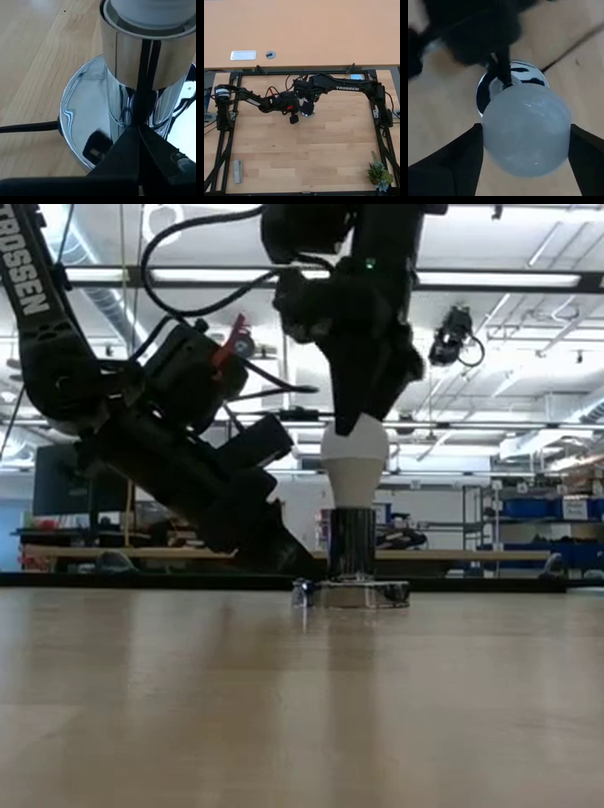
* **camera proximity the lightbulb at column 156, row 0 vs the point at column 189, row 124:** The lightbulb at column 156, row 0
* **z offset the point at column 7, row 130 from the point at column 150, row 101:** 1.9 in
* **closest to lens, the point at column 102, row 102 or the point at column 130, row 74:** The point at column 130, row 74
* **distance camera to the socket at column 153, row 52:** 2.7 in
* **distance camera to the point at column 195, row 0:** 2.3 in
* **range the socket at column 153, row 52 to the point at column 189, row 124:** 2.6 in
